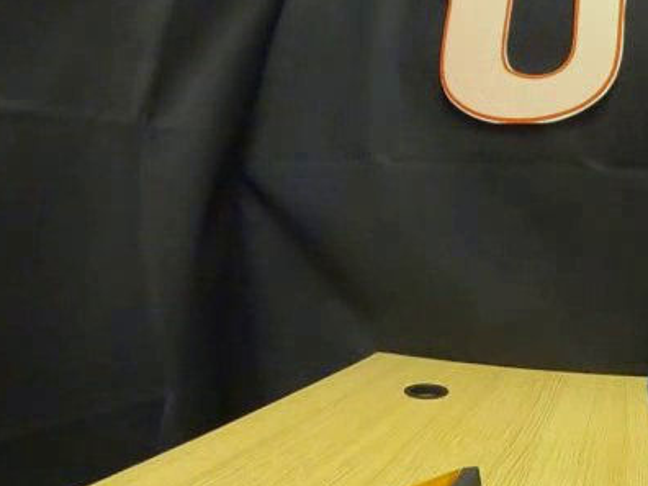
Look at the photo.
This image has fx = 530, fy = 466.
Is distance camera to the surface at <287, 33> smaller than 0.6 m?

no

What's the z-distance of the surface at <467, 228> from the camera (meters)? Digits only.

0.688

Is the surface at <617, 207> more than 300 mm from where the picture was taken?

yes

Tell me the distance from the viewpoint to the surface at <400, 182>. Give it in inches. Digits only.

29.2

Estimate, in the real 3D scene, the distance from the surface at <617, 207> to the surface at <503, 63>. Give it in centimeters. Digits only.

28.2

